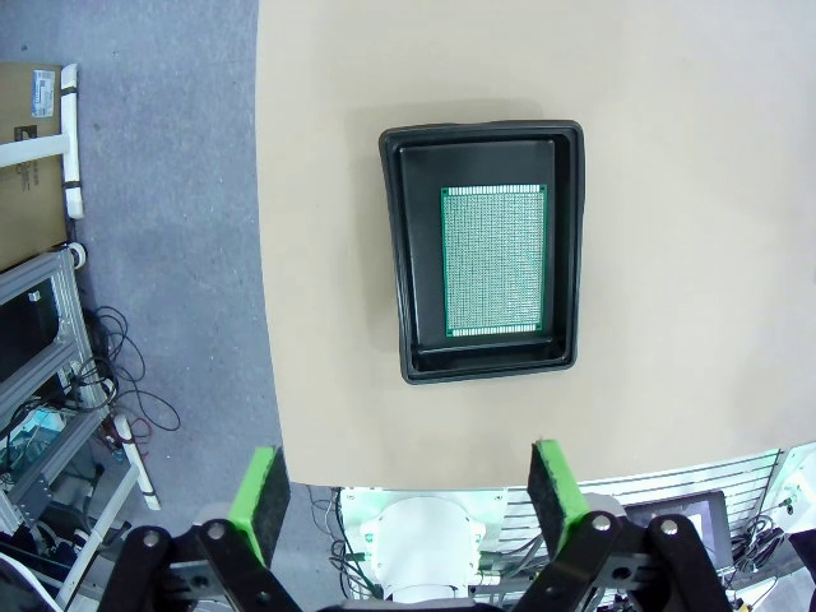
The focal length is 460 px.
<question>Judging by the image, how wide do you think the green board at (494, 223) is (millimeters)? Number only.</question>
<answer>80</answer>
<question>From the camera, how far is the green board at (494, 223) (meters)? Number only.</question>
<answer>0.338</answer>
